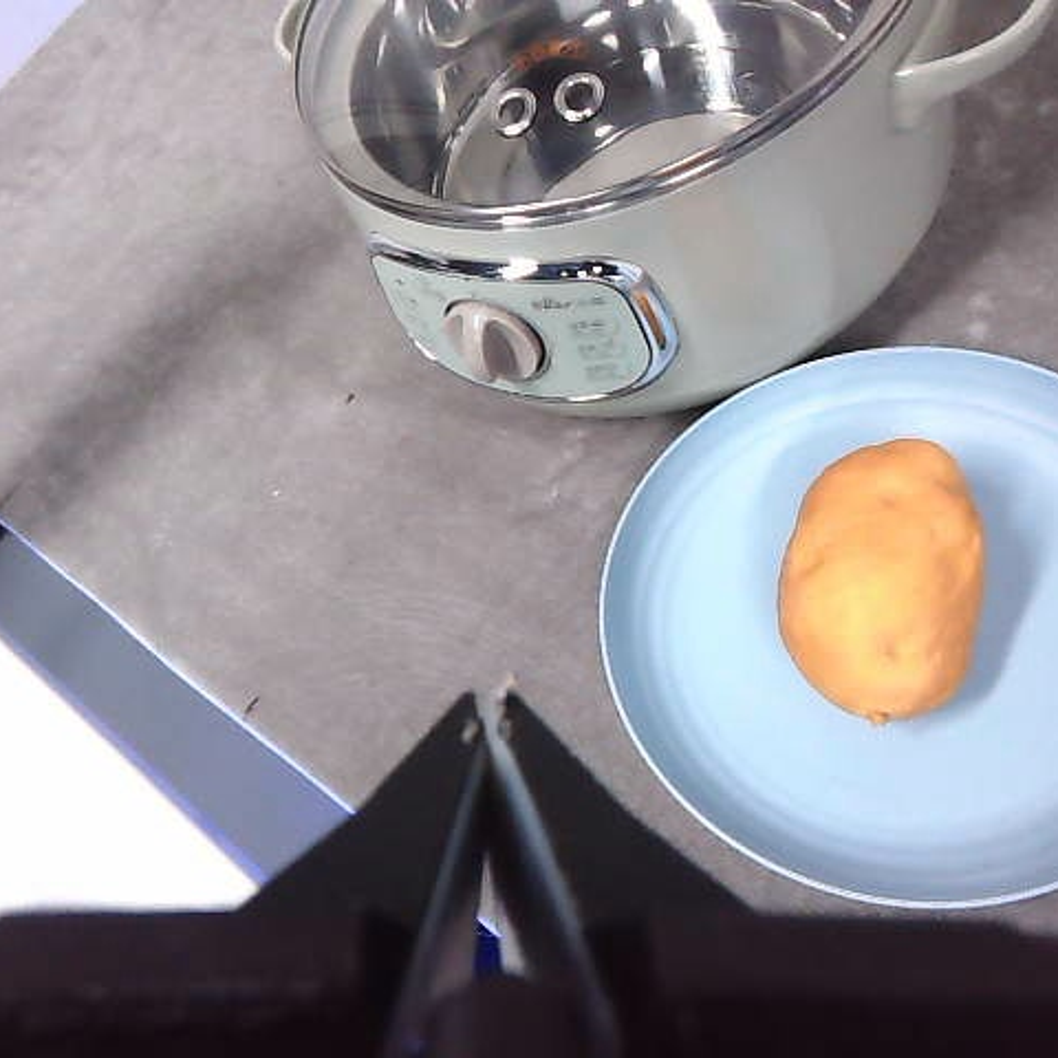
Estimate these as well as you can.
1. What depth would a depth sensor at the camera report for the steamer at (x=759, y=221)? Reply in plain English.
It's 32.4 centimetres away.
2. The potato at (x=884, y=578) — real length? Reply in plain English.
Looks like 9.2 centimetres.
